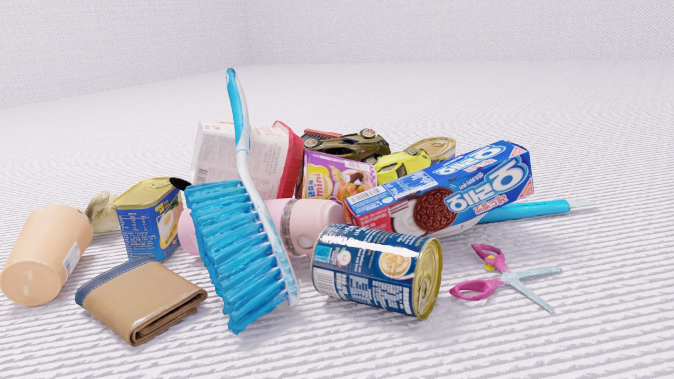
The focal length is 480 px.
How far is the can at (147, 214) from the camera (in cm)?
62.3
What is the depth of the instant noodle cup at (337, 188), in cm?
64.3
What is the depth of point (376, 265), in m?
0.432
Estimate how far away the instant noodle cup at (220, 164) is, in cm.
62.8
